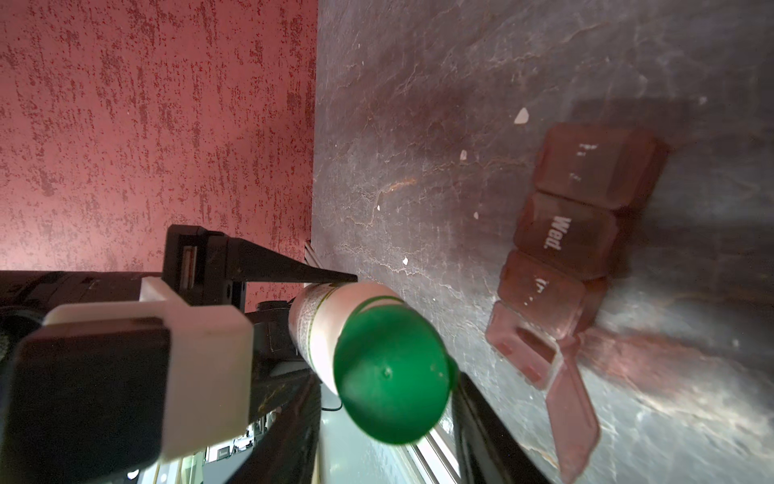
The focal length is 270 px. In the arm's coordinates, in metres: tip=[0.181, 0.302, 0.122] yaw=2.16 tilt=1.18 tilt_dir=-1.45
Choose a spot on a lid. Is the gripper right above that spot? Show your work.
Lid: pixel (393, 365)
Where the gripper would land: (379, 390)
Gap right in the picture ≈ 0.009 m
Gap up in the picture ≈ 0.013 m
Picture right, in the arm's axes = (cos(yaw), sin(yaw)) = (cos(2.16), sin(2.16)) = (-0.556, 0.831)
Picture up, in the arm's axes = (-sin(yaw), cos(yaw)) = (-0.831, -0.556)
Move = gap right × picture right + gap up × picture up = 0.009 × (-0.556, 0.831) + 0.013 × (-0.831, -0.556) = (-0.016, 0.000) m
New position = tip + move = (0.181, 0.302) + (-0.016, 0.000) = (0.165, 0.302) m
Length of the move = √((-0.016)² + 0.000²) = 0.016 m
Lined up (within 0.02 m)? 0.016 < 0.02, so yes
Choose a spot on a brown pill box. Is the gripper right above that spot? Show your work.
Brown pill box: pixel (600, 165)
Where the gripper would land: (379, 390)
Gap right in the picture ≈ 0.024 m
Gap up in the picture ≈ 0.075 m
Picture right, in the arm's axes = (cos(yaw), sin(yaw)) = (cos(2.16), sin(2.16)) = (-0.556, 0.831)
Picture up, in the arm's axes = (-sin(yaw), cos(yaw)) = (-0.831, -0.556)
Move = gap right × picture right + gap up × picture up = 0.024 × (-0.556, 0.831) + 0.075 × (-0.831, -0.556) = (-0.076, -0.022) m
New position = tip + move = (0.181, 0.302) + (-0.076, -0.022) = (0.105, 0.280) m
Length of the move = √((-0.076)² + (-0.022)²) = 0.079 m
Lined up (within 0.02 m)? 0.079 ≥ 0.02, so no
